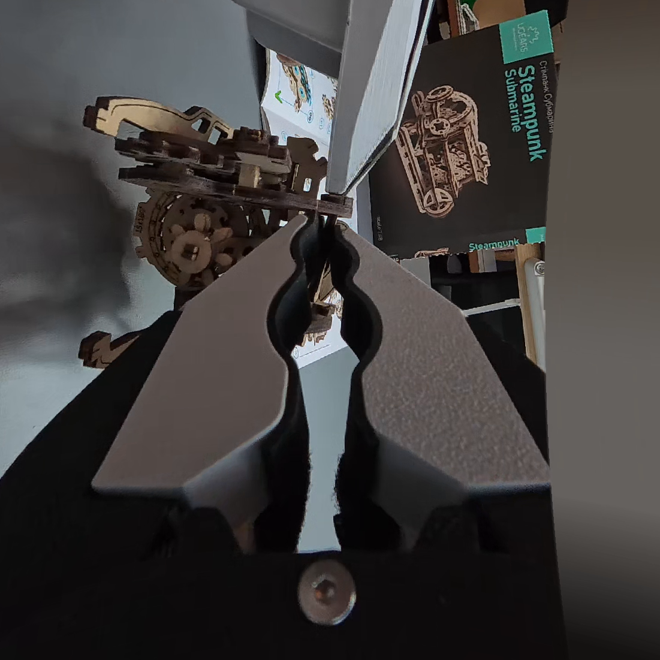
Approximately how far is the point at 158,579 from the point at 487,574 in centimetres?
3.5

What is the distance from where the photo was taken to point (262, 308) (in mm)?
95

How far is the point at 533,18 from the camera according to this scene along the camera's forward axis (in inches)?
14.76

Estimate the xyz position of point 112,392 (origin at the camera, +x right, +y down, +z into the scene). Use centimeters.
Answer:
(-3.5, 0.9, 8.1)

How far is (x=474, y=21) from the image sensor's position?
1.994 metres

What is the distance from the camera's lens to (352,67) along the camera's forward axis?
0.385 ft

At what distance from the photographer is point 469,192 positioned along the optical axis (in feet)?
1.315

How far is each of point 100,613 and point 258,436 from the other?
27 mm

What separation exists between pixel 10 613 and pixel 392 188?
0.416 meters

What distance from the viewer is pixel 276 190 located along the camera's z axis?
0.422ft

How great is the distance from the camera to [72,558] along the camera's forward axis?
62 mm

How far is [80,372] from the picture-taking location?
0.155 meters

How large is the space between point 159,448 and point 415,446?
0.037m

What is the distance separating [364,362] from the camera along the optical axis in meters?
0.085

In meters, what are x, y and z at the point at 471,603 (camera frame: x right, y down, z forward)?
(0.015, 0.027, 0.054)

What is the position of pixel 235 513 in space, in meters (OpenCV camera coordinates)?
(-0.013, 0.026, 0.075)

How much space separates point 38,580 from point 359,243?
8.4 cm
